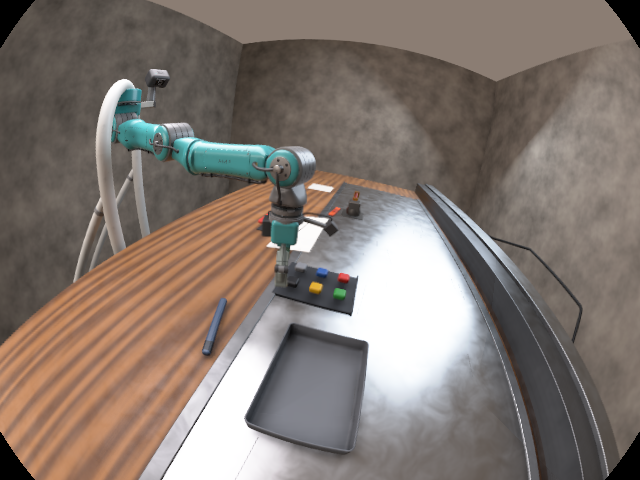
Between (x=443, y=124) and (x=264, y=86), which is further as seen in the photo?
(x=264, y=86)

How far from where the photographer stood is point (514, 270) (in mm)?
588

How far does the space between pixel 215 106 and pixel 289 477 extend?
3335 millimetres

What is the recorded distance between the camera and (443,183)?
101.97 inches

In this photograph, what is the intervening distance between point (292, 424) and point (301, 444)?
41 millimetres

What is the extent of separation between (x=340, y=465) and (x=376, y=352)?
9.55 inches

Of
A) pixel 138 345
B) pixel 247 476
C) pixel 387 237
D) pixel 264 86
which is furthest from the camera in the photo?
pixel 264 86

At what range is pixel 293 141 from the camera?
2826mm

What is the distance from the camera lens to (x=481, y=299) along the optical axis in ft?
1.95

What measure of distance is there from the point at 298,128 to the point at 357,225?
2281mm

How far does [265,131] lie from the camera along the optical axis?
2841 millimetres

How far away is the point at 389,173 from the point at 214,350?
9.242 feet

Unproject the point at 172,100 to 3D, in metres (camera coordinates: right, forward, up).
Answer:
(-1.562, 1.694, 1.477)

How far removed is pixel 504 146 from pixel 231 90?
362.3cm

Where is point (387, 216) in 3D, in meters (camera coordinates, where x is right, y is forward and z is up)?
(0.373, 1.198, 0.130)

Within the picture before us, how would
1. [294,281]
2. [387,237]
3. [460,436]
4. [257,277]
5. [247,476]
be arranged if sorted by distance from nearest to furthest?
[247,476], [460,436], [294,281], [257,277], [387,237]

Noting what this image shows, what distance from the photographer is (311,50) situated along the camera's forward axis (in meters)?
2.22

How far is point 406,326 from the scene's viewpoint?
0.48 metres

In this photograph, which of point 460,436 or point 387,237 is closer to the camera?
point 460,436

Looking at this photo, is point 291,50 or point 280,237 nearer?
point 280,237

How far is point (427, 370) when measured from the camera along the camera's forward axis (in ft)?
1.22

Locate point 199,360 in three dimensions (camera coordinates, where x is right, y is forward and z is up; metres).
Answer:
(-0.224, 0.334, -0.224)

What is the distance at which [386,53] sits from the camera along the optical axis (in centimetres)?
204.7
